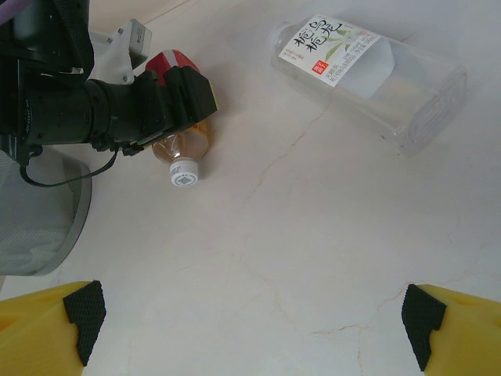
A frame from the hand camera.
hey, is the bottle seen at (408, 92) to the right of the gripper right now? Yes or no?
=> Yes.
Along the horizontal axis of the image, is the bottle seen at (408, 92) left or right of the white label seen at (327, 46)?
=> Right.
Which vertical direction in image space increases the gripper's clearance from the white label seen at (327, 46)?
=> Down.
